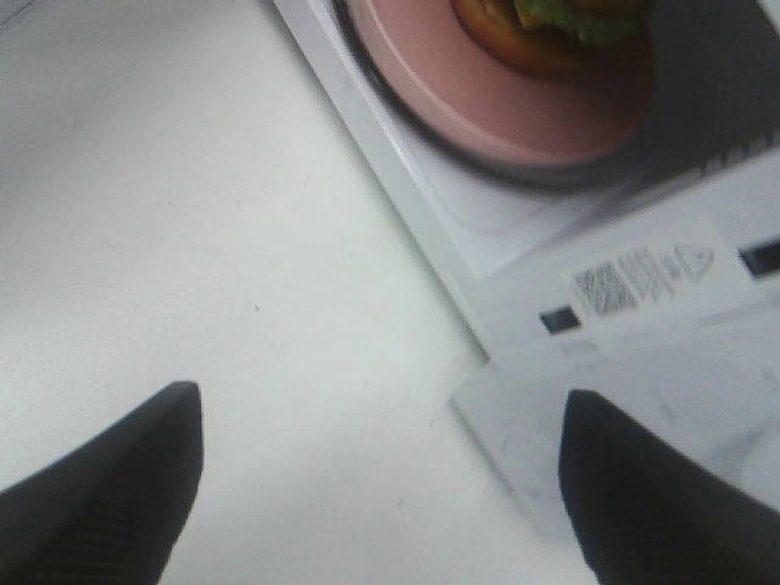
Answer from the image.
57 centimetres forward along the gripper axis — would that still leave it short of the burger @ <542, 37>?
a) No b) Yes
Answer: a
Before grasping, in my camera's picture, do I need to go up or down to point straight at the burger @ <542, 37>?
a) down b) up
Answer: b
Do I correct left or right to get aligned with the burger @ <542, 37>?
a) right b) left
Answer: a
